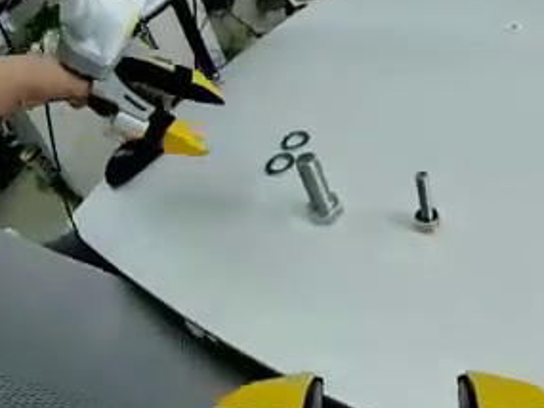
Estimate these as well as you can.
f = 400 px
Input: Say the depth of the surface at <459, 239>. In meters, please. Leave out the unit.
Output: 0.294
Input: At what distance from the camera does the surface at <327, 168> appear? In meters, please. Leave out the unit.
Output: 0.414
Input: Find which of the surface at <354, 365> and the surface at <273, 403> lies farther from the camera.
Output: surface at <354, 365>
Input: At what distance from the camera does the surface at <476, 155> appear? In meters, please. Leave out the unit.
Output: 0.351
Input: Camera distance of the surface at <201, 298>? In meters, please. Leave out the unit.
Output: 0.353
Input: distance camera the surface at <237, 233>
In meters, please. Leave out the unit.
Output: 0.395
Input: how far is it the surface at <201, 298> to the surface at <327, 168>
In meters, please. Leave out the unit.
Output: 0.182
